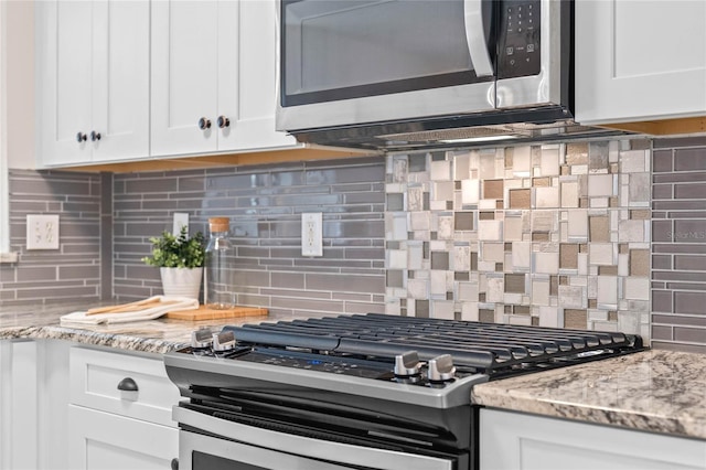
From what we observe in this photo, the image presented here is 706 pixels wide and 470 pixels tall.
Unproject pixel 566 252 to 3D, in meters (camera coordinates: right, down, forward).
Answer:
(0.50, 0.04, 2.15)

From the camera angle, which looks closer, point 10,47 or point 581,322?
point 581,322

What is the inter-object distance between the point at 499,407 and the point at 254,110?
120cm

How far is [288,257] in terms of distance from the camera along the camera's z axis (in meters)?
2.83

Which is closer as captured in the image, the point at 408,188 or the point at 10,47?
the point at 408,188

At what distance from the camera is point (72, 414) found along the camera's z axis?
249cm

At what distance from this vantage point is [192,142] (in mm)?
2572

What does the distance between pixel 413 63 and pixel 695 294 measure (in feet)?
2.57

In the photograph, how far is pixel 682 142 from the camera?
6.46 feet

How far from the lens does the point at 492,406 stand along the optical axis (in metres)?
1.51

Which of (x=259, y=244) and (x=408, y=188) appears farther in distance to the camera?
(x=259, y=244)

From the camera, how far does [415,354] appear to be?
1613mm

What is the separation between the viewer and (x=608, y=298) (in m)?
2.08

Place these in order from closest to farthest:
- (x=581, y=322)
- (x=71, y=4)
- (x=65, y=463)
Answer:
1. (x=581, y=322)
2. (x=65, y=463)
3. (x=71, y=4)

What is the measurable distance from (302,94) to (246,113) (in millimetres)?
285

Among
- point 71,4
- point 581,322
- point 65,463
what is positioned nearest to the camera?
point 581,322

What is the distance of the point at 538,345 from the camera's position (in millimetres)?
1779

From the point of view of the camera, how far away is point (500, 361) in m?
1.64

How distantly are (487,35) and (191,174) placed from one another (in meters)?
1.60

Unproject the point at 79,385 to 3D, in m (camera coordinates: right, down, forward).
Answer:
(-0.74, 0.41, 2.46)

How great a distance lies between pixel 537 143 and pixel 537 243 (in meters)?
0.24

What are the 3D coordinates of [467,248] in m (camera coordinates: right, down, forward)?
(0.29, 0.04, 2.34)

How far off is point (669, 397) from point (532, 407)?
0.22 meters
